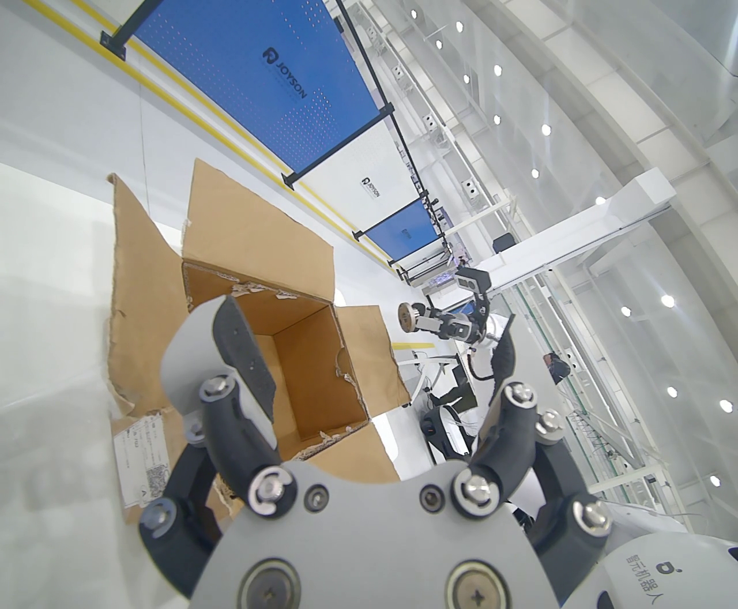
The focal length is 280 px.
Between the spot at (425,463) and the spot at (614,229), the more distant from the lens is the spot at (614,229).
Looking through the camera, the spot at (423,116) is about 6.68m away.
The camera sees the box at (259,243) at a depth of 0.39m.
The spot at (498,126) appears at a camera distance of 7.12m.
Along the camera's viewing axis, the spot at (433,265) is 5.63m out.
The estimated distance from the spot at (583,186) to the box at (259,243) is 7.76m.
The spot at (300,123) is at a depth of 2.09m.
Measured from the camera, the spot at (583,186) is 5.94m away.
